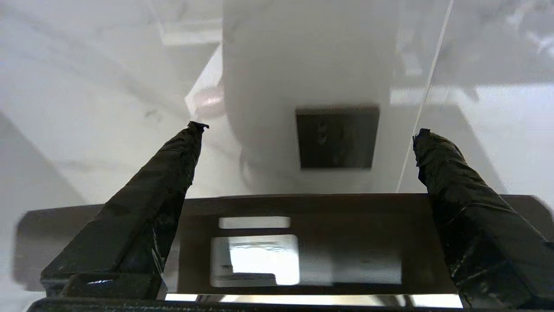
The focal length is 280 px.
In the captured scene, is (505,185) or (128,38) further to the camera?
(505,185)

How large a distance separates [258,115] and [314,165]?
3.56 inches

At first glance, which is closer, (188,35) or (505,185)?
(188,35)

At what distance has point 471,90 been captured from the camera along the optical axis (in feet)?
0.830

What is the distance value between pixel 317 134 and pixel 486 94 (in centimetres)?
15.6

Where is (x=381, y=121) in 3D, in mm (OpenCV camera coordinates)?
(102, -39, 281)

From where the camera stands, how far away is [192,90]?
0.271m

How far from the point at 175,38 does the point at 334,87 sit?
14.4cm

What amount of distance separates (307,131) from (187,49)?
13.6cm

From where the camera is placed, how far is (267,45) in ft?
0.778

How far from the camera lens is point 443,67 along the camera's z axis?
9.47 inches

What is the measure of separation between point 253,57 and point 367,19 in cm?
9.6

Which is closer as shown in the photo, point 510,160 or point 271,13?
point 271,13

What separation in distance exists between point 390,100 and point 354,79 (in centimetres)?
4.2

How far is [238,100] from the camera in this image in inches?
10.85

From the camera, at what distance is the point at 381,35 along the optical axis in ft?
0.741

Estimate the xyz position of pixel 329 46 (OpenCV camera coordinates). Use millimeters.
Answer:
(43, -94, 235)

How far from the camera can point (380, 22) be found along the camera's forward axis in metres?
0.220

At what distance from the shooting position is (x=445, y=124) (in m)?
0.279

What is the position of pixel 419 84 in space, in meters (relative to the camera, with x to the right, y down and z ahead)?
(0.126, -0.068, 0.252)

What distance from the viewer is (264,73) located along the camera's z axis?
0.255 m
